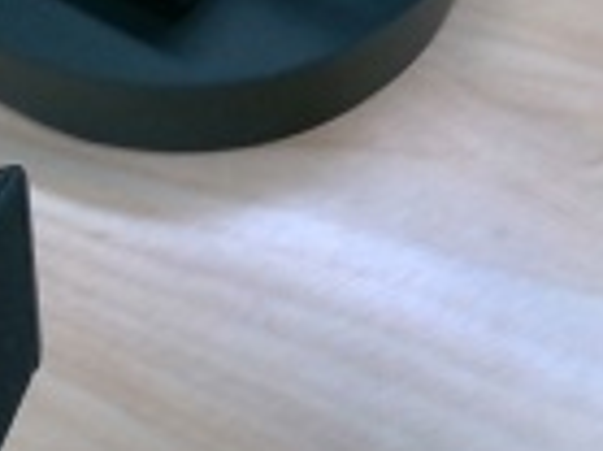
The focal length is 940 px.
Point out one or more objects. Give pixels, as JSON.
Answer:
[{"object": "tray", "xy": [80, 67]}]

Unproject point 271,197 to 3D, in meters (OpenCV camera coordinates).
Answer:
(-0.007, -0.006, 0.214)

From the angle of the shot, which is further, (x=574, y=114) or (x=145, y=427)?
(x=574, y=114)

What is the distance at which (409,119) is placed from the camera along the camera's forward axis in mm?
224

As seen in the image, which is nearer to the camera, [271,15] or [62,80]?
[62,80]

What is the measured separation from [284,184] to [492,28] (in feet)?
0.23

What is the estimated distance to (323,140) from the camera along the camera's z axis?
0.22 meters

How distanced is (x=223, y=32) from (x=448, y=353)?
0.09 m

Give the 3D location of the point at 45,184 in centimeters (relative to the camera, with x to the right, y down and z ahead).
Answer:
(-5.8, -0.9, 21.2)

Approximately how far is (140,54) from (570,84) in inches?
4.12

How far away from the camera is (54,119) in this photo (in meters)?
0.21

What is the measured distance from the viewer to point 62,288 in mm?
202

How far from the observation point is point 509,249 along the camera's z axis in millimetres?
212

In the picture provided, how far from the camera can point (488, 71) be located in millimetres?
231

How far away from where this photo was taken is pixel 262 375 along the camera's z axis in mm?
197

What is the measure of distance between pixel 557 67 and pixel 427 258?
0.206 feet

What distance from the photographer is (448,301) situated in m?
0.21
